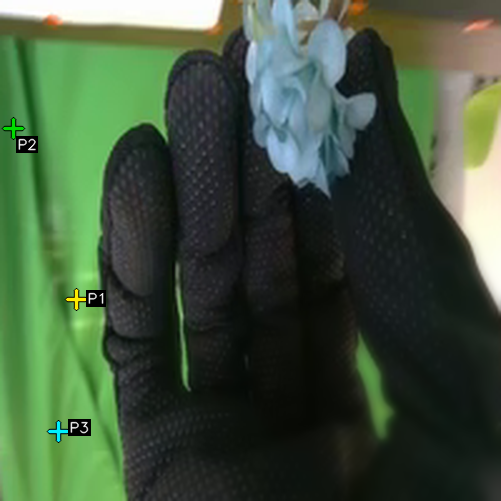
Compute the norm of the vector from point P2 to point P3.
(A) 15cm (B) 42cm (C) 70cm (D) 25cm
(C)
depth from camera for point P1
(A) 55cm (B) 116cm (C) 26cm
(B)
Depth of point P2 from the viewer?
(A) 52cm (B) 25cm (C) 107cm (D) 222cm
(C)
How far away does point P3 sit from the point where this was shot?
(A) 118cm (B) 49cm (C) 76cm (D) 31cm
(A)
